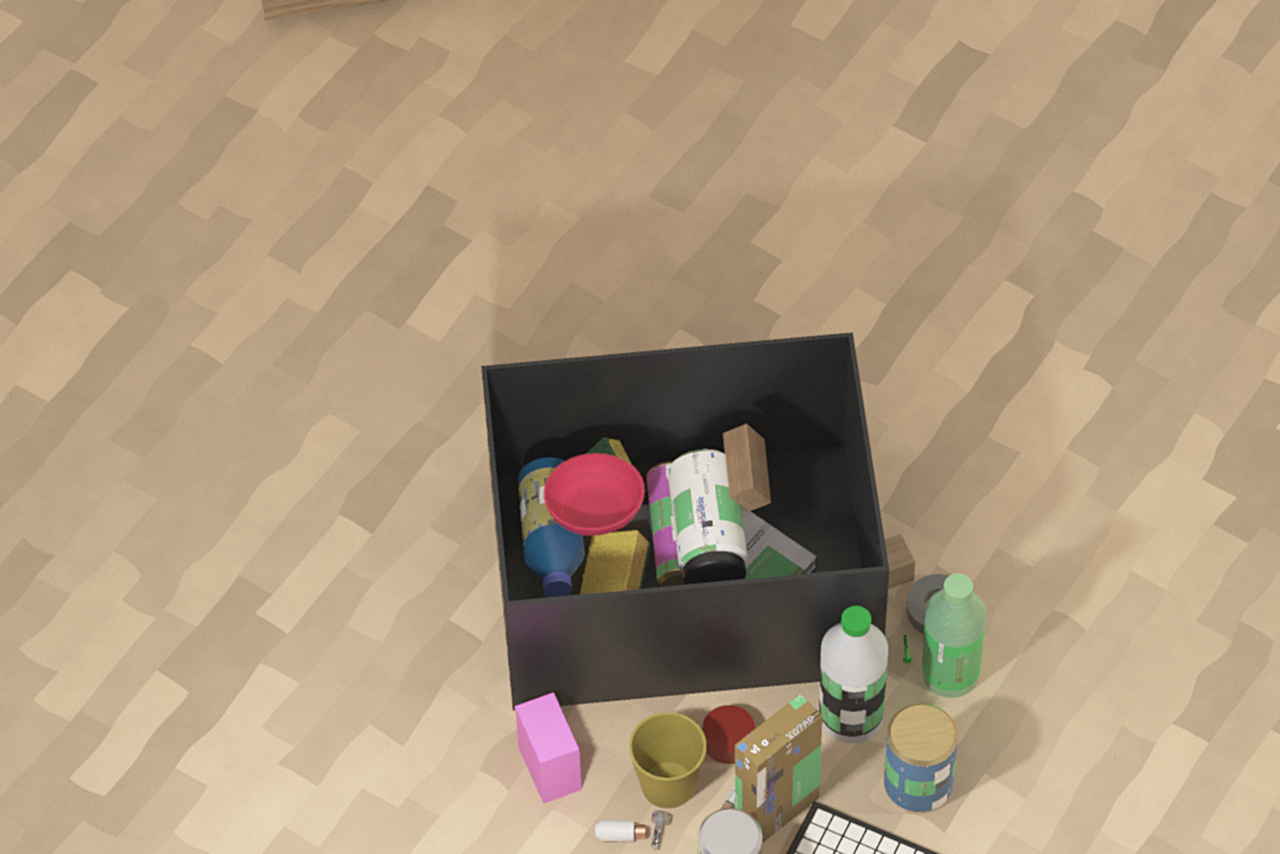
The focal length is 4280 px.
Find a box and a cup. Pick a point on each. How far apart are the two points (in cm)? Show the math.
Box: pixel (548, 748), depth ≈ 446.2 cm
Cup: pixel (667, 758), depth ≈ 454.5 cm
Gap across the image ≈ 12.6 cm
Depth gap = 454.5 - 446.2 = 8.3 cm
Distance = √(gap across the image² + depth gap²) = √(12.6² + 8.3²) = 15.1 cm
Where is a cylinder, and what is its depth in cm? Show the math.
Location: (726, 731)
Opposite edges: (710, 756), (739, 707)
Size in the image = √((739 - 710)² + (756 - 707)²) = 57 px
True size ≈ 6.2 cm
Distance from the camera = focal length · true size / size in the image = 4280 · 6.2 / 57 = 465.5 cm
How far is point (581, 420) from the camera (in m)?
4.67
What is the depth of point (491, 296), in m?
4.89
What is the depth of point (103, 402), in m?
4.82
